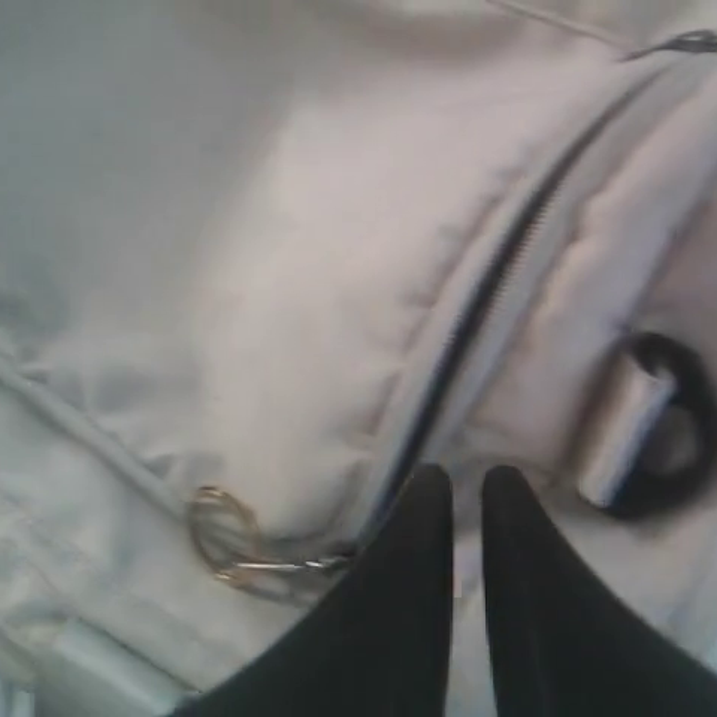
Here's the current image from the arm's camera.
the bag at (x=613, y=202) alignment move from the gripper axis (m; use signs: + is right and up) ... [0.036, 0.040]
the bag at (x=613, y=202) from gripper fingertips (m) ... 0.093
